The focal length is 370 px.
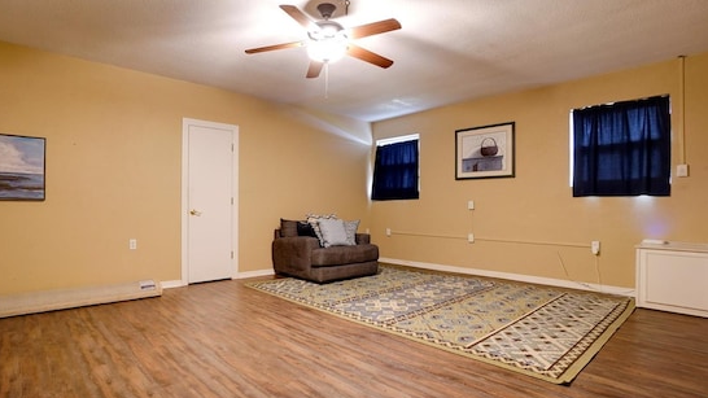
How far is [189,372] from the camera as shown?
7.18ft

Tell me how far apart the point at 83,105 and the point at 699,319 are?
6.42m

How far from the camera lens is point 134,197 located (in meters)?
4.30

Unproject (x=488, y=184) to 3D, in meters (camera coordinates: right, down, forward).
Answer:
(1.96, -0.21, 5.56)

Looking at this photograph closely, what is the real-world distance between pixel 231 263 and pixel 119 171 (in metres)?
1.82

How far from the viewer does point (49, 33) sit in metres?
3.32

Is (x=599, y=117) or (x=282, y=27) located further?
(x=599, y=117)

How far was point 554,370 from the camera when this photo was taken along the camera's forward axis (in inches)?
89.6

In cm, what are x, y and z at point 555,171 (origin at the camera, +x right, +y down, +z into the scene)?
(261, -35, 495)

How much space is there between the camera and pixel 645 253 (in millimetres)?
3814

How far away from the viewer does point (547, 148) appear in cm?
501

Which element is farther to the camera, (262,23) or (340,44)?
(262,23)

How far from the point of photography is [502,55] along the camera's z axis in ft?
13.0

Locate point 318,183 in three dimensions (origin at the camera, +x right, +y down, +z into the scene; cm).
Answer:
(-62, -26, 628)

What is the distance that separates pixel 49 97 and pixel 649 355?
5688mm

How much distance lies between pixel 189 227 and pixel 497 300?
3774 mm

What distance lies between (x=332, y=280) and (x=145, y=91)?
3251mm

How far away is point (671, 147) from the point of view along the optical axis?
417 centimetres

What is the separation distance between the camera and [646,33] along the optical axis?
136 inches

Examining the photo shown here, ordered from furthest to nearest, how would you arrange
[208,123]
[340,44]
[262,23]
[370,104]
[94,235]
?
1. [370,104]
2. [208,123]
3. [94,235]
4. [262,23]
5. [340,44]

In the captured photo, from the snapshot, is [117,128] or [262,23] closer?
[262,23]

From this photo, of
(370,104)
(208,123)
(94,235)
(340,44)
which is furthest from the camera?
(370,104)

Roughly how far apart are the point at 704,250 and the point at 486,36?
2786 mm
